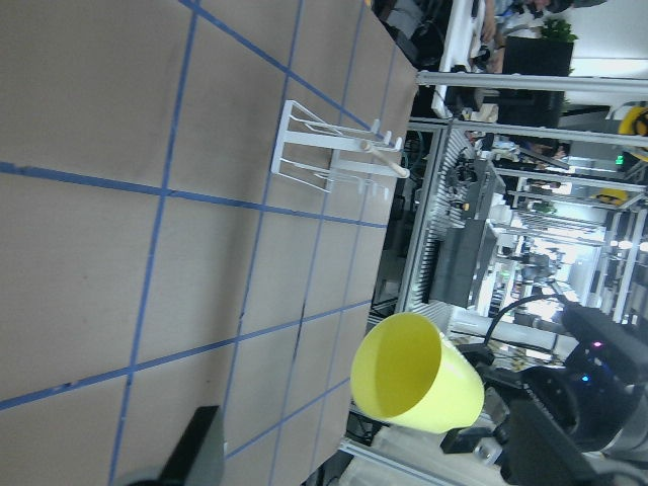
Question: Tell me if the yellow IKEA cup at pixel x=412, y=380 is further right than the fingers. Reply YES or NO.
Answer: YES

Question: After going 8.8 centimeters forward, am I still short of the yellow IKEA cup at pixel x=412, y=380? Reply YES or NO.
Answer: YES

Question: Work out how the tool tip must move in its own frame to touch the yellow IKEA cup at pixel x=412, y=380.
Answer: right: 4.6 centimeters, then down: 5.5 centimeters, then forward: 16.1 centimeters

